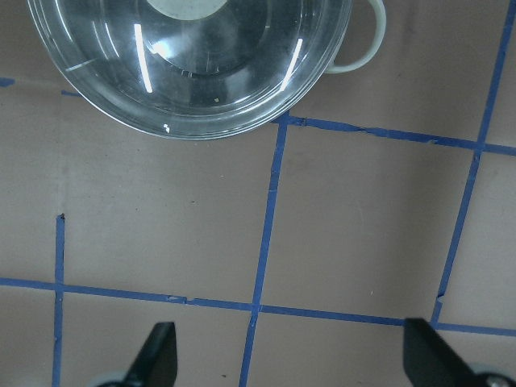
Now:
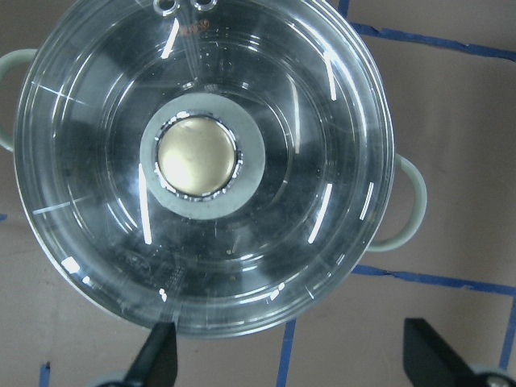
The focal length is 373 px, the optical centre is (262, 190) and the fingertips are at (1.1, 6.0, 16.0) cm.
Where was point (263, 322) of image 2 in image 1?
[246, 127]
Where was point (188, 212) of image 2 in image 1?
[174, 13]
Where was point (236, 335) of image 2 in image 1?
[222, 137]
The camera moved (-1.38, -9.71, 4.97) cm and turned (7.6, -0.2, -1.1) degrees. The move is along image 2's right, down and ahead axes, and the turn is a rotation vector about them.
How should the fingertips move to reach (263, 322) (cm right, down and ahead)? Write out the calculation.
In image 1: (246, 127)
Lens distortion: small
Without the rotation = (246, 127) rotated by (-7.6, 0.2, 1.1) degrees = (248, 177)
Disparity in y = 177 − 322 = -145 px
Pixels from centre = 177 − 190 = -13 px
Depth = (focal length × move down − pixels from centre × move ahead) ÷ disparity = (373 × (-9.71) − (-13) × 4.97) ÷ (-145) = (-3621.83 − (-64.61)) ÷ (-145) = -3557.22 ÷ (-145) = 24.5 cm
Right of the camera = (x − centre x) × depth ÷ focal length = (263 − 262) × 24.5 ÷ 373 = 0.1 cm
Down from the camera = (y − centre y) × depth ÷ focal length = (322 − 190) × 24.5 ÷ 373 = 8.7 cm
Offset = (right, down, depth) − fingertips = (0.1, 8.7, 24.5) − (1.1, 6.0, 16.0) = (-1.0, 2.7, 8.5) cm
Is that point where the fingertips would close? no
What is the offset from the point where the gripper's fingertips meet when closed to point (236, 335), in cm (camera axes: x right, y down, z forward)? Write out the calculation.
In image 1: (222, 137)
Lens distortion: small
Without the rotation = (222, 137) rotated by (-7.6, 0.2, 1.1) degrees = (224, 186)
Disparity in y = 186 − 335 = -149 px
Pixels from centre = 186 − 190 = -4 px
Depth = (focal length × move down − pixels from centre × move ahead) ÷ disparity = (373 × (-9.71) − (-4) × 4.97) ÷ (-149) = (-3621.83 − (-19.88)) ÷ (-149) = -3601.95 ÷ (-149) = 24.2 cm
Right of the camera = (x − centre x) × depth ÷ focal length = (236 − 262) × 24.2 ÷ 373 = -1.7 cm
Down from the camera = (y − centre y) × depth ÷ focal length = (335 − 190) × 24.2 ÷ 373 = 9.4 cm
Offset = (right, down, depth) − fingertips = (-1.7, 9.4, 24.2) − (1.1, 6.0, 16.0) = (-2.8, 3.4, 8.2) cm
Is that point where the fingertips would close? no
